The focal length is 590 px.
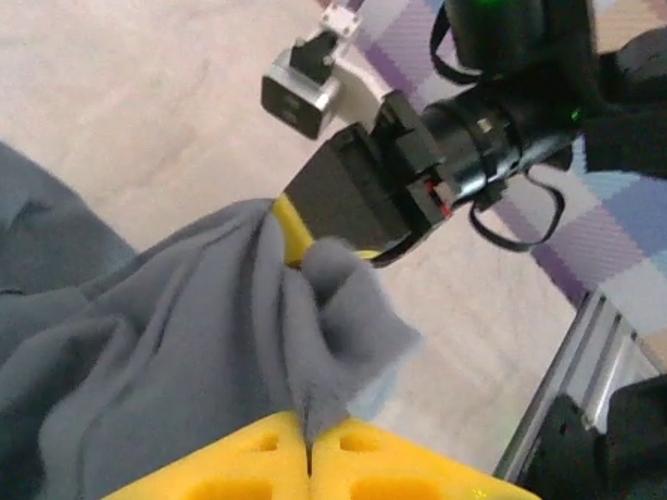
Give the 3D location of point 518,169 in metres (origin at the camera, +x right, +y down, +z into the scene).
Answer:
(0.099, -0.043, 0.317)

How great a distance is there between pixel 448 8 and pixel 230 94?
0.998 ft

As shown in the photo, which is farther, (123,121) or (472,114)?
(123,121)

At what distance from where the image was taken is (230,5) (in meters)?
0.627

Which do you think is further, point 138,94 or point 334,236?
point 138,94

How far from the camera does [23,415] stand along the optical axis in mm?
233

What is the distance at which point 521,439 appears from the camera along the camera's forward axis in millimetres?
551

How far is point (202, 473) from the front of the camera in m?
0.072

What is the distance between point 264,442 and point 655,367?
2.624 ft

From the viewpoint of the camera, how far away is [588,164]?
0.301 metres

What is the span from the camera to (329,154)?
0.282 m

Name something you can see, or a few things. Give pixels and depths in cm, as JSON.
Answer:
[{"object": "inside-out t-shirt", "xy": [45, 357], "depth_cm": 23.5}]

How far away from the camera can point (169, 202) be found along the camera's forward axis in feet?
1.484

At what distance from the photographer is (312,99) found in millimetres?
315

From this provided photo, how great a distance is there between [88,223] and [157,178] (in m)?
0.095

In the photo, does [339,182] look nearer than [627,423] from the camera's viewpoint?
Yes

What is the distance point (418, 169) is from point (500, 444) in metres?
0.356

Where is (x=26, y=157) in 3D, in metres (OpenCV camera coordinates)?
(-0.207, -0.062, 0.380)
